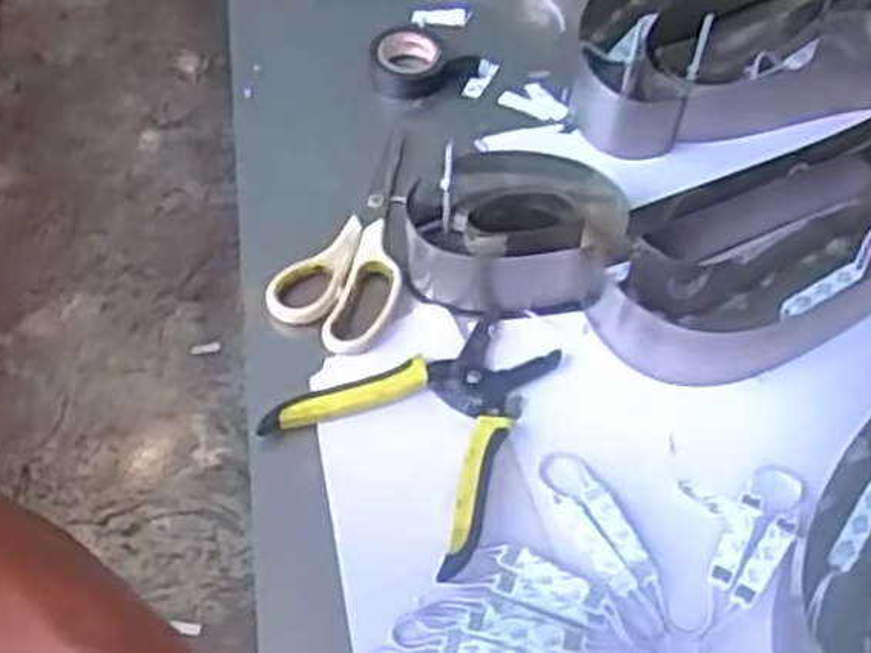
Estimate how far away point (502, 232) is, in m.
0.638
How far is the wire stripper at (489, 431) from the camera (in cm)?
59.7
